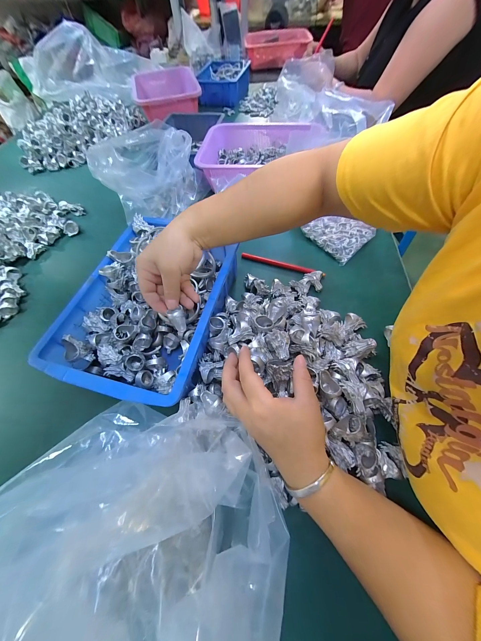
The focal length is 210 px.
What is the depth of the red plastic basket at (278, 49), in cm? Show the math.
Edge pixels: (244, 46), (312, 40)
Physical size ≈ 28.7 cm
Size in the image = √((312 − 244)² + (46 − 40)²) = 68 px
Depth = focal length × physical size / size in the image = 210 × 28.7 / 68 = 88.6 cm
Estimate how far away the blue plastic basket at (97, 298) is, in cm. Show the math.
Edge pixels: (131, 227), (67, 383)
Physical size ≈ 27.5 cm
Size in the image = √((131 − 67)² + (383 − 227)²) = 169 px
Depth = focal length × physical size / size in the image = 210 × 27.5 / 169 = 34.2 cm
